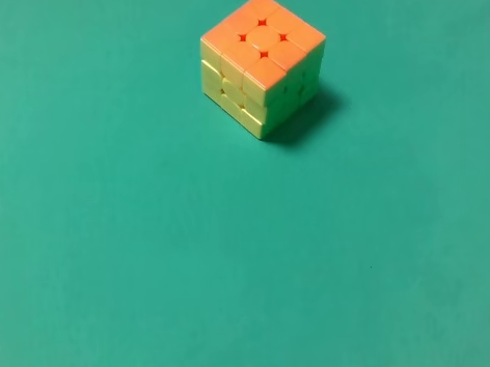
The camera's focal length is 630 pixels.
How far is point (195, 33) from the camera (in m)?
0.467
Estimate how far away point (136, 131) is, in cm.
42.2
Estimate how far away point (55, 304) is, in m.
0.360
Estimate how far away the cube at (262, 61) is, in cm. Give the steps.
Actual span ≈ 7.7 cm
Edges: (222, 108), (299, 18)
Span in pixels = √((299 − 222)² + (108 − 18)²) = 118 px
Distance from the camera = focal length × actual span / span in pixels = 630 × 7.7 / 118 = 41.1 cm
